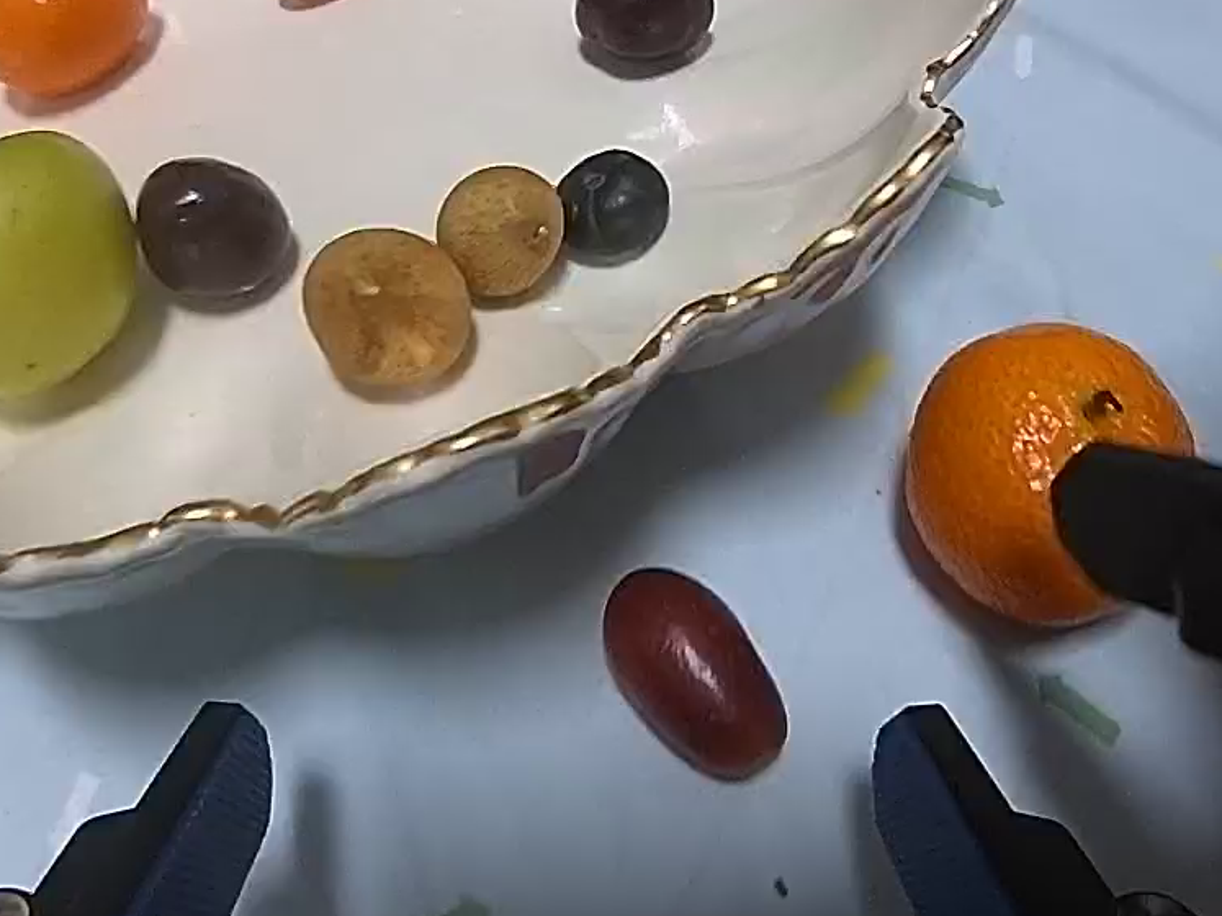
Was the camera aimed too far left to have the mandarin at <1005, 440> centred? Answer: yes
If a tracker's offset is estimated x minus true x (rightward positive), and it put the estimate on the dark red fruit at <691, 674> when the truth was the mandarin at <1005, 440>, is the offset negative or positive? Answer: negative
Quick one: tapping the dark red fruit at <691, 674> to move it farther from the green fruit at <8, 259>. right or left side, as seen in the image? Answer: left
